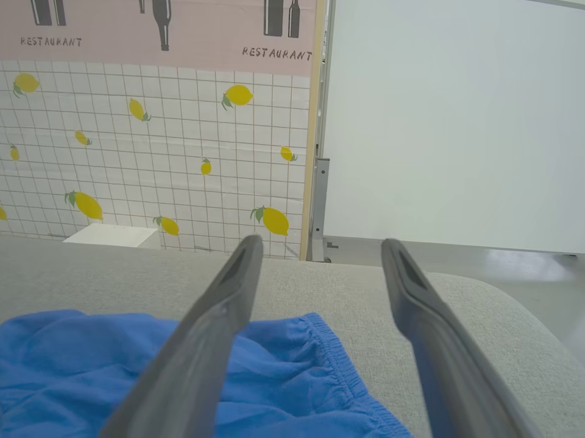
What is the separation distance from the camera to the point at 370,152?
0.962 m

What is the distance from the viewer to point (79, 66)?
80.0 centimetres

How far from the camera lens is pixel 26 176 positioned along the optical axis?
0.946m

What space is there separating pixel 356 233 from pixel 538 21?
2.678ft

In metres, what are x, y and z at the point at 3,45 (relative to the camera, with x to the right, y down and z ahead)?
(-0.756, -0.455, 0.792)

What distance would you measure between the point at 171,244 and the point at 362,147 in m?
0.677

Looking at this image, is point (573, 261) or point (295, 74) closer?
point (295, 74)

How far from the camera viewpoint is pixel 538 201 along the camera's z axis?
0.969 m

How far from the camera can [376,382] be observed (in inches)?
9.65

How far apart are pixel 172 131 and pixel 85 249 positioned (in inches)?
19.68

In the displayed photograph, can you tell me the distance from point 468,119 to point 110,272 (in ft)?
3.247

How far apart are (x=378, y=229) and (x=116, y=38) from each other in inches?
37.24

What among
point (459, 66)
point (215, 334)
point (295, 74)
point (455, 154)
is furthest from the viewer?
point (455, 154)

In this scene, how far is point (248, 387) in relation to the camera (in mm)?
211

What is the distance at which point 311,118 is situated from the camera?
2.613 feet

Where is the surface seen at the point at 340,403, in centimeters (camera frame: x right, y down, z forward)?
(3.1, 11.7, 19.1)

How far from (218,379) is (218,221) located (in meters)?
0.890

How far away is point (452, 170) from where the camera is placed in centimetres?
95.8

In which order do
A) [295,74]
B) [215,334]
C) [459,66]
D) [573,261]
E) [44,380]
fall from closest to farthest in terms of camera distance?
[215,334], [44,380], [295,74], [459,66], [573,261]

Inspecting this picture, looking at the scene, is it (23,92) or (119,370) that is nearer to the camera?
(119,370)

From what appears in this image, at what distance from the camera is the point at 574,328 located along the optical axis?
77.1 centimetres

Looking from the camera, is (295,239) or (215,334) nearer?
(215,334)

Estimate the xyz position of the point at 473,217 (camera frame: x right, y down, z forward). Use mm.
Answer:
(635, -6, 1017)
